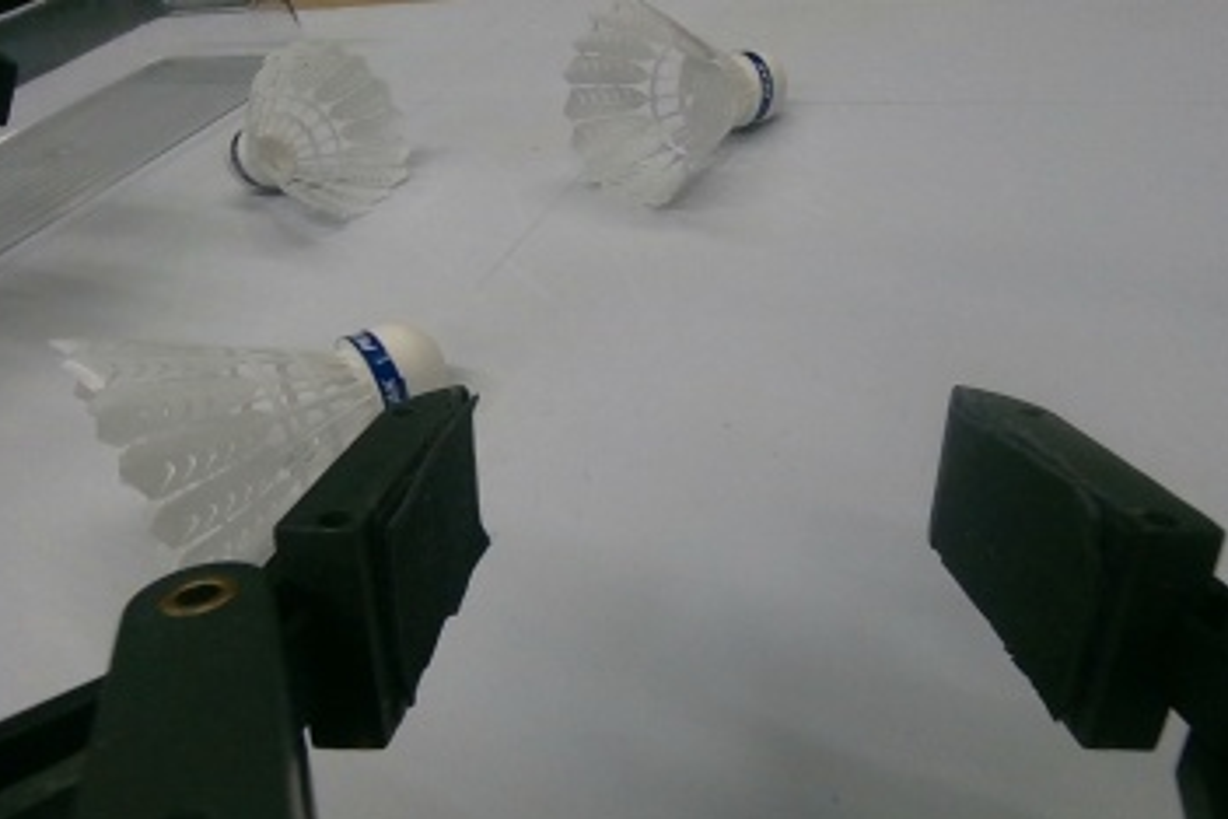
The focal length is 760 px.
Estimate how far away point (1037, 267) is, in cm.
20.2
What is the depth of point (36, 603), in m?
0.178
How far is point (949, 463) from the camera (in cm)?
9.7
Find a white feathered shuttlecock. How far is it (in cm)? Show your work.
Pixel: (666, 92)
Opposite edges: (567, 70), (722, 137)
Apparent span = √((722 - 567)² + (137 - 70)²) = 169 px
Real span ≈ 5.7 cm
Distance from the camera = focal length × real span / apparent span = 760 × 5.7 / 169 = 25.6 cm
